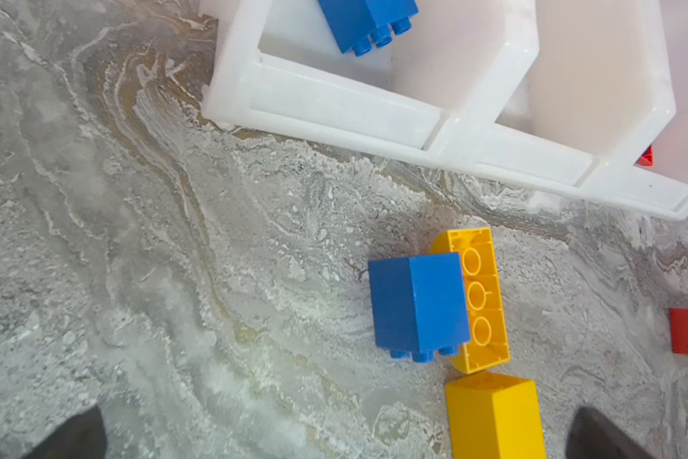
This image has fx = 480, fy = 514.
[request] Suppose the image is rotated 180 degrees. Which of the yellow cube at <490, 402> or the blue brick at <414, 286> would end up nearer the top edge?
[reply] the yellow cube
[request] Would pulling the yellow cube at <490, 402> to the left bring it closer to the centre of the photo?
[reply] yes
